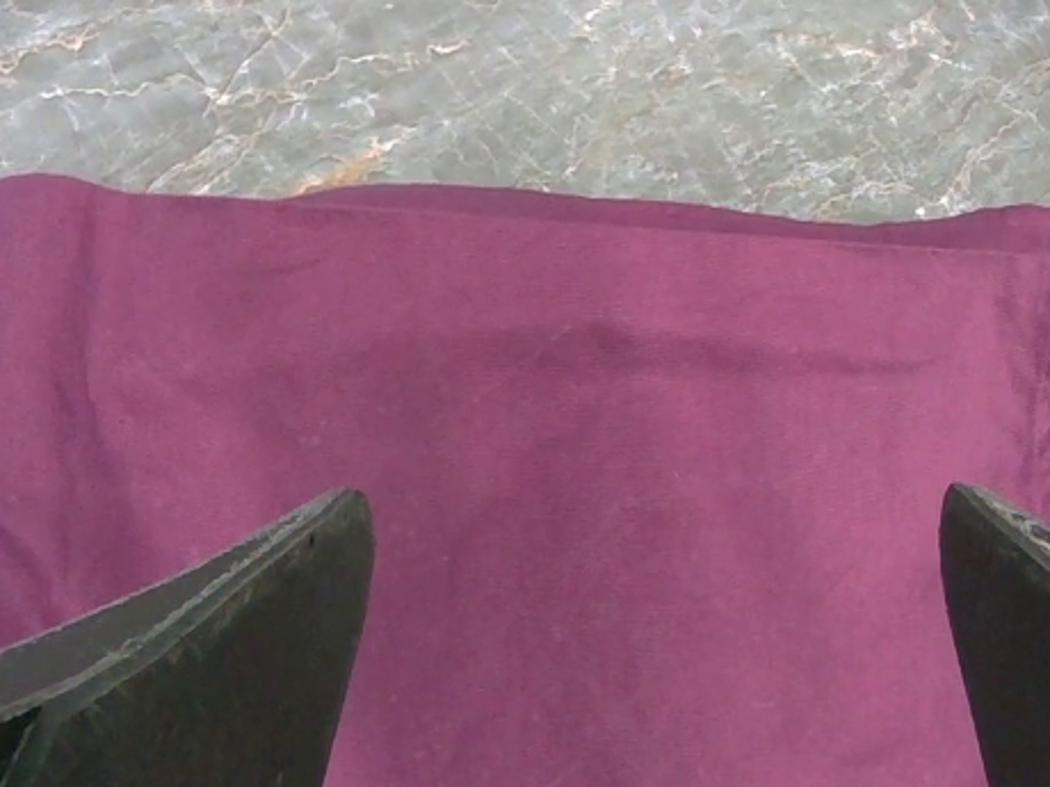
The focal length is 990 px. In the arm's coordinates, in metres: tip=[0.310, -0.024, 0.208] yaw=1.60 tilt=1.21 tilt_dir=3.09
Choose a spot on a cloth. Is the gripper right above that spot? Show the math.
Cloth: pixel (658, 404)
Going straight down, the gripper lands at: (561, 605)
Gap right in the picture ≈ 0.027 m
Gap up in the picture ≈ 0.057 m
Picture right, in the arm's axes = (cos(yaw), sin(yaw)) = (cos(1.60), sin(1.60)) = (-0.029, 1.000)
Picture up, in the arm's axes = (-sin(yaw), cos(yaw)) = (-1.000, -0.029)
Move = gap right · picture right + gap up · picture up = 0.027 · (-0.029, 1.000) + 0.057 · (-1.000, -0.029) = (-0.058, 0.025) m
Target = tip + move = (0.310, -0.024) + (-0.058, 0.025) = (0.252, 0.001) m
Length of the move = √((-0.058)² + 0.025²) = 0.063 m
Lined up (within 0.02 m)? 0.063 ≥ 0.02, so no
